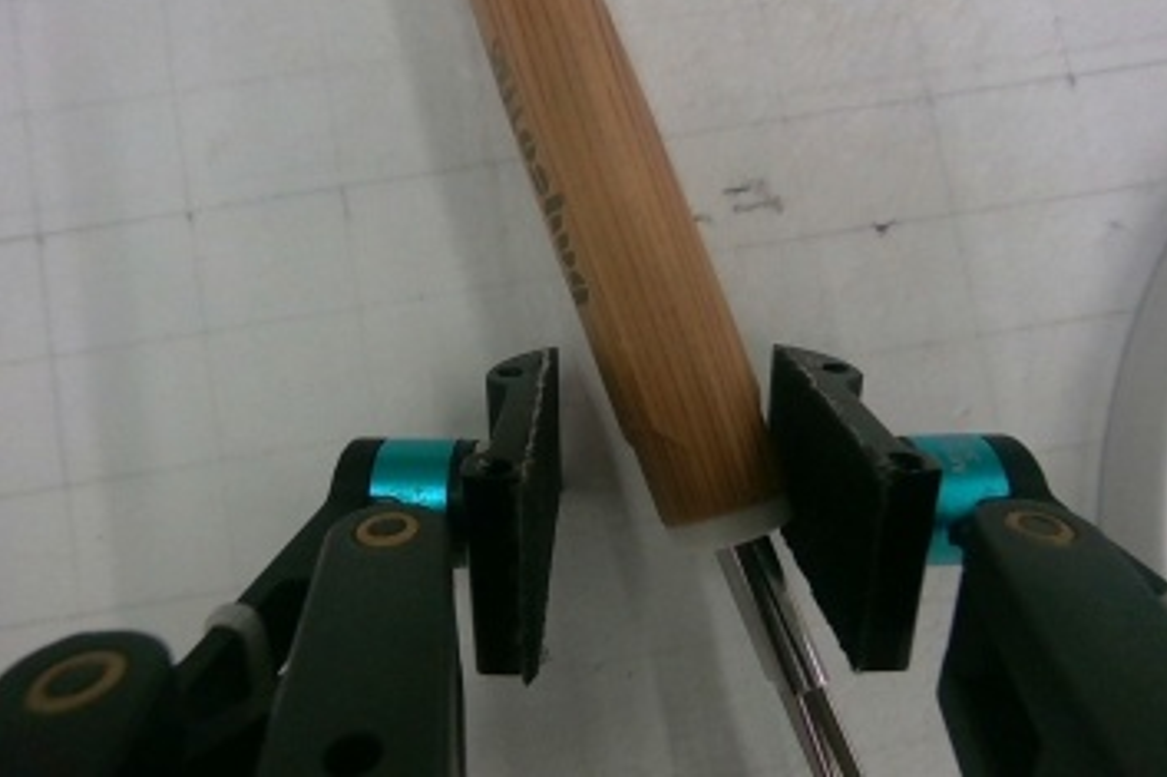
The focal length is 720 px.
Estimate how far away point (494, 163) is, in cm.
11.1
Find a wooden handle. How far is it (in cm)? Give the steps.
Pixel: (633, 256)
Endpoints: (568, 276), (695, 229)
Size in the image = sqrt((695 - 568)**2 + (276 - 229)**2) = 135 px
Actual size ~ 1.7 cm
Depth = focal length * actual size / size in the image = 720 * 1.7 / 135 = 9.1 cm
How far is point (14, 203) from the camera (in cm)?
11.0
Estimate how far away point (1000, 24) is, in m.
0.115
